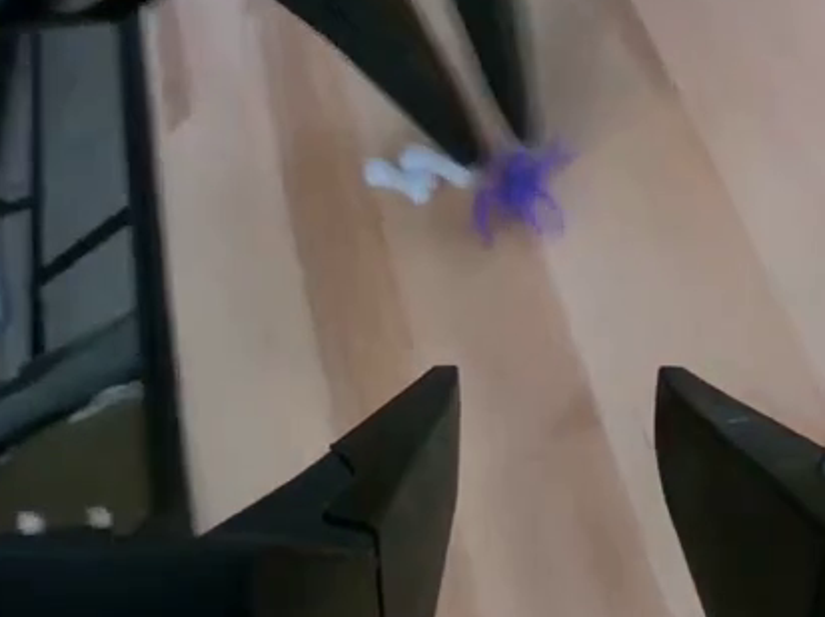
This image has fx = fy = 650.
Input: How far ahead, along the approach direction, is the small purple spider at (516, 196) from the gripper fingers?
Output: 0.076 m
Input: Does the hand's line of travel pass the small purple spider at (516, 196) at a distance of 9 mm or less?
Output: nope
